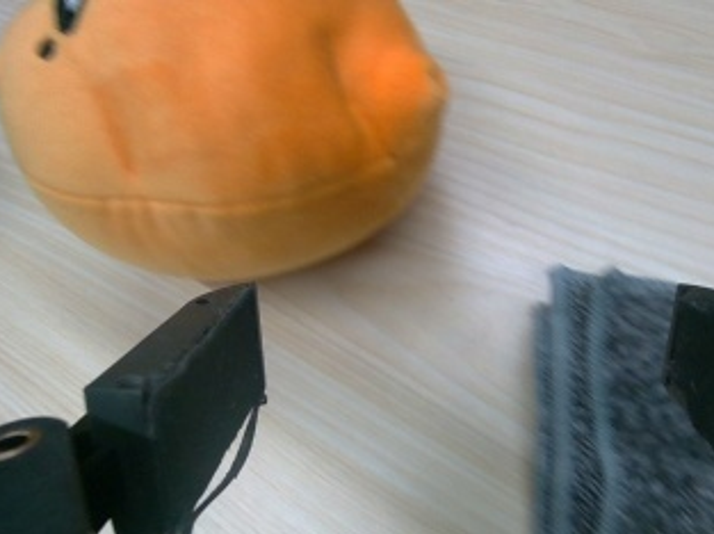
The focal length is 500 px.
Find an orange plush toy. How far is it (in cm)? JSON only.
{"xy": [222, 122], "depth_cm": 13.0}
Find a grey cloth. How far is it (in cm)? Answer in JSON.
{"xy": [637, 487], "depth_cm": 14.1}
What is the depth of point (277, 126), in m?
0.133
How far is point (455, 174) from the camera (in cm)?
22.0
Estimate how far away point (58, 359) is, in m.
0.202
